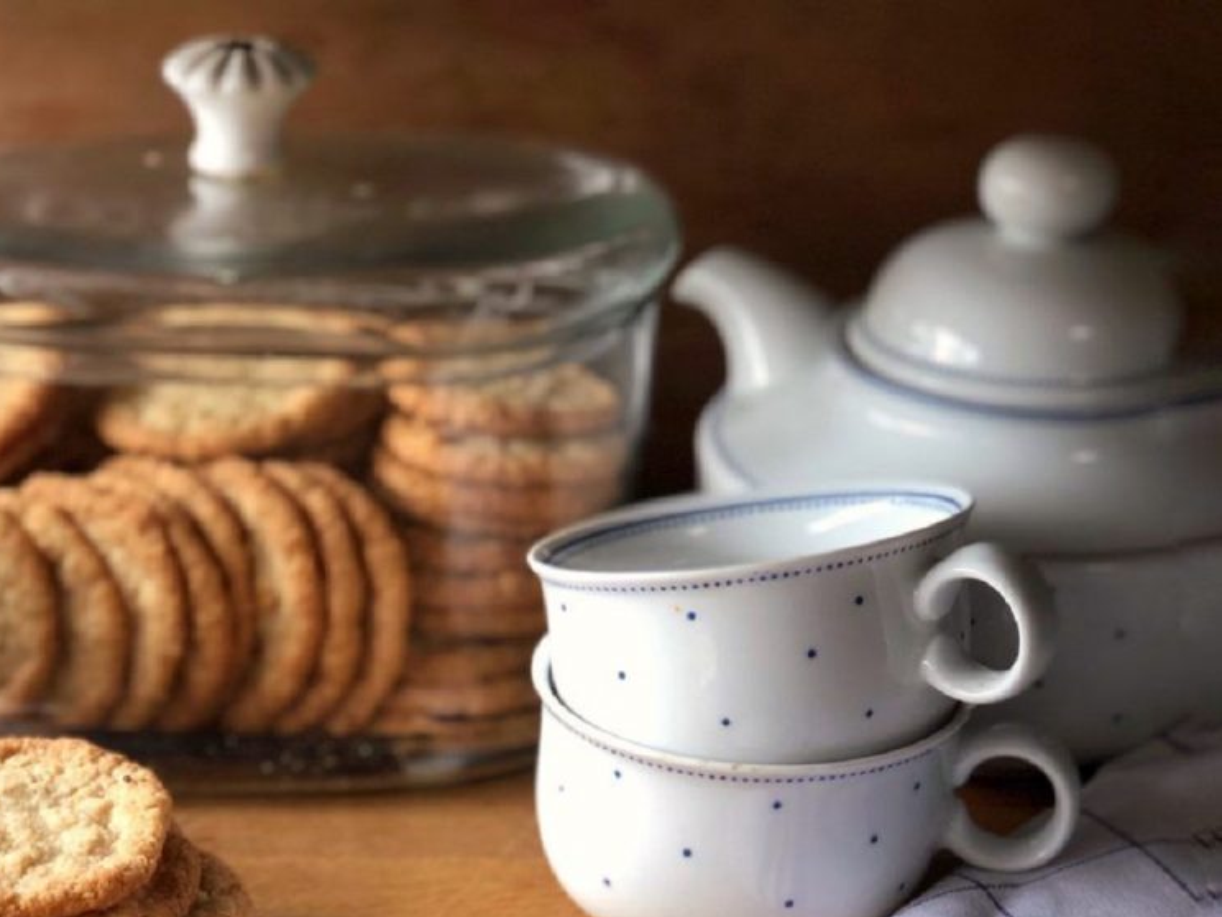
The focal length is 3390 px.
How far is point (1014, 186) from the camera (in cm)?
81.4
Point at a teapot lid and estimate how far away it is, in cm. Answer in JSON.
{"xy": [1029, 293], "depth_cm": 81.0}
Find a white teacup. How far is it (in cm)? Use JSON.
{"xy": [771, 835], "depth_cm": 74.0}
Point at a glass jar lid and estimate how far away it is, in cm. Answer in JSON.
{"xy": [247, 235], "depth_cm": 83.1}
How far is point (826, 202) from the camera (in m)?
0.948
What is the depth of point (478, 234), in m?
0.840
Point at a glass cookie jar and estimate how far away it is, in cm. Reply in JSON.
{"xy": [225, 433], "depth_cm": 81.6}
